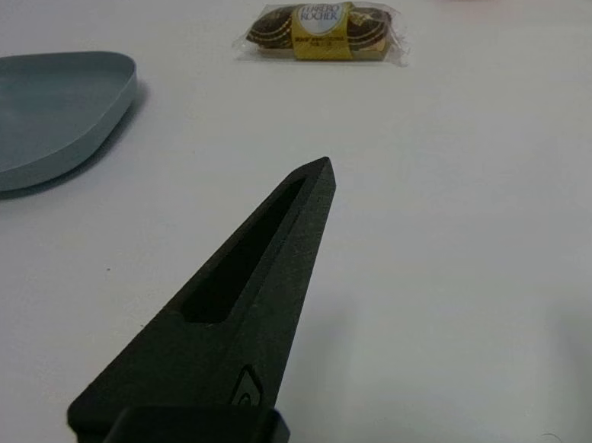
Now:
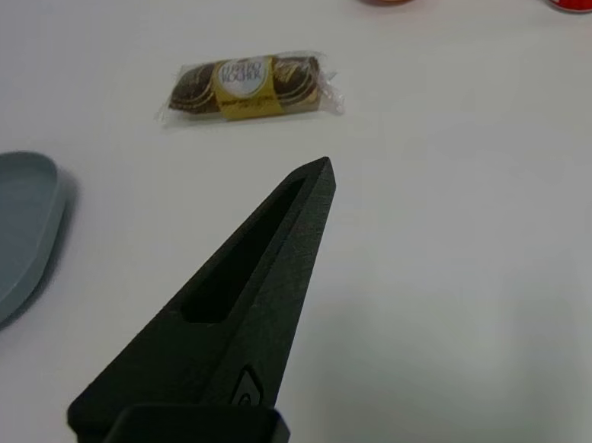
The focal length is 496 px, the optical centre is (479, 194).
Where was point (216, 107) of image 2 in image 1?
[290, 43]
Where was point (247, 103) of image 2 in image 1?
[318, 42]
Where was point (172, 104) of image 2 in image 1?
[250, 36]
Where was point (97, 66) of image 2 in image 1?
[190, 13]
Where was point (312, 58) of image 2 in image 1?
[387, 13]
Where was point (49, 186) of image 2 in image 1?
[120, 84]
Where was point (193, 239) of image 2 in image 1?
[243, 142]
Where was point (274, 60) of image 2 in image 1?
[352, 6]
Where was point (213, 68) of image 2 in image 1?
[294, 8]
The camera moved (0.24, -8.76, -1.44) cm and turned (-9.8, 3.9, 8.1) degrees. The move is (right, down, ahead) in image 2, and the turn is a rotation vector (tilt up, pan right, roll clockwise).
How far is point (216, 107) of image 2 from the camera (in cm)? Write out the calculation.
In image 1: (290, 43)
Lens distortion: small
Corrected for the turn = (290, 43) rotated by (9.8, -3.9, -8.1) degrees = (208, -28)
Disparity in y = -28 - 107 = -135 px
Pixels from centre = -28 - 194 = -222 px
Depth = (focal length * move down - pixels from centre * move ahead) / disparity = (496 * (-8.76) - (-222) * (-1.44)) / (-135) = (-4344.96 - 319.68) / (-135) = -4664.64 / (-135) = 34.6 cm
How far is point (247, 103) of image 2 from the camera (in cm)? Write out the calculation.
In image 1: (318, 42)
Lens distortion: small
Corrected for the turn = (318, 42) rotated by (9.8, -3.9, -8.1) degrees = (239, -32)
Disparity in y = -32 - 103 = -135 px
Pixels from centre = -32 - 194 = -226 px
Depth = (focal length * move down - pixels from centre * move ahead) / disparity = (496 * (-8.76) - (-226) * (-1.44)) / (-135) = (-4344.96 - 325.44) / (-135) = -4670.4 / (-135) = 34.6 cm
